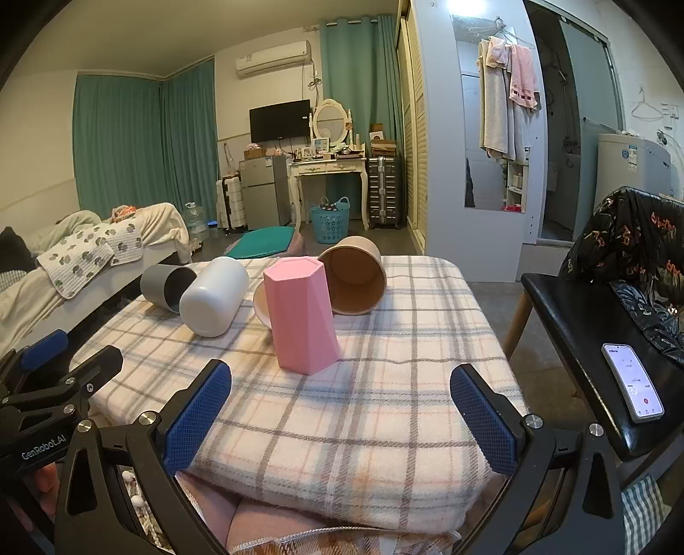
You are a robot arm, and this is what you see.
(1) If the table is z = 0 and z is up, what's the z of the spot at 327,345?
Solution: 2.2 cm
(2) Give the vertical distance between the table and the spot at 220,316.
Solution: 3.1 cm
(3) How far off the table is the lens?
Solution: 18.0 cm
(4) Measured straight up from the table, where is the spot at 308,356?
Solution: 2.0 cm
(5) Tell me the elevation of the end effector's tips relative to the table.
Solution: 8.7 cm
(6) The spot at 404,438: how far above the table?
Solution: 0.0 cm
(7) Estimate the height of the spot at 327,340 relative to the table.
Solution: 2.8 cm
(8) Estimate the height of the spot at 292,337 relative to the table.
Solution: 3.9 cm
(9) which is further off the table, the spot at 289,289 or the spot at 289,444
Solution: the spot at 289,289
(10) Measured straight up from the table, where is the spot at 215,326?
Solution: 1.8 cm
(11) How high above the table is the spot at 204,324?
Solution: 2.2 cm
